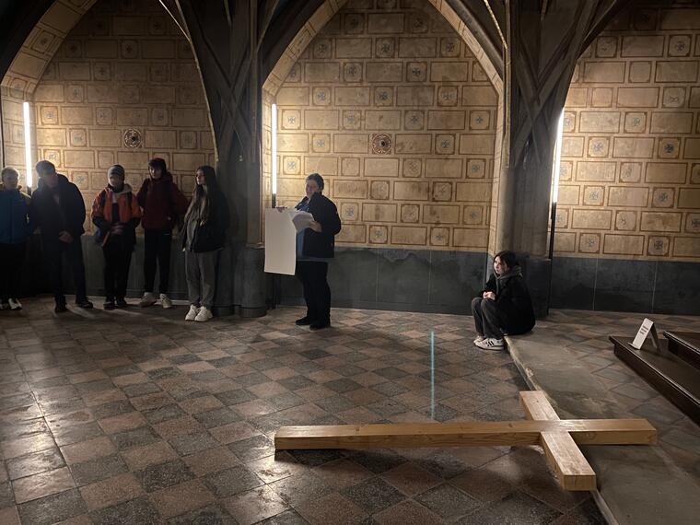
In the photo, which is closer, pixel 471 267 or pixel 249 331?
pixel 249 331

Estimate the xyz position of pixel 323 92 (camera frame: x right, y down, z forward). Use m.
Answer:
(-0.35, -2.28, 7.27)

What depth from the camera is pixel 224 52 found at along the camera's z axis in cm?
655

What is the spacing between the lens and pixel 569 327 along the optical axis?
632cm

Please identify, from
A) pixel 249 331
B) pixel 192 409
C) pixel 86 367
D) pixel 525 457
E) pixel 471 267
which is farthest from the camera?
pixel 471 267

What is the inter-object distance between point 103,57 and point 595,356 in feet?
23.7

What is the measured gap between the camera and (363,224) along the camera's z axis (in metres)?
7.43

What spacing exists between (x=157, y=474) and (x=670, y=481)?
281 cm

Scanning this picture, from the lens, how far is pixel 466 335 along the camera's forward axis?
20.4 ft

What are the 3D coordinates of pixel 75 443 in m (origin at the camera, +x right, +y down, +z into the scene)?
(-1.73, 1.14, 3.42)

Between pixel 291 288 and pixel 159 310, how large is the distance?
1.75 m

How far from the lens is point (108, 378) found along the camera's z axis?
15.0ft

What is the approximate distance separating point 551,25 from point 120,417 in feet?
19.1

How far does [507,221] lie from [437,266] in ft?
4.04

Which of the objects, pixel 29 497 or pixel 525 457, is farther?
pixel 525 457

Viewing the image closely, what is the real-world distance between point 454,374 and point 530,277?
2.25 m

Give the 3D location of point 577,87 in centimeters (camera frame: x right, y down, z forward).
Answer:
(295, -228, 704)

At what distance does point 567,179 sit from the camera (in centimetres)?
720

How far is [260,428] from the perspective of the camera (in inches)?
145

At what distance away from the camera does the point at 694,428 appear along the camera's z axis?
3.60 meters

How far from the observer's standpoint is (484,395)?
4387 mm

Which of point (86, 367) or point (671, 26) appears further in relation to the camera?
point (671, 26)

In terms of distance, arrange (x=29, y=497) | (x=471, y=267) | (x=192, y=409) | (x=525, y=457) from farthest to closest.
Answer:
(x=471, y=267)
(x=192, y=409)
(x=525, y=457)
(x=29, y=497)
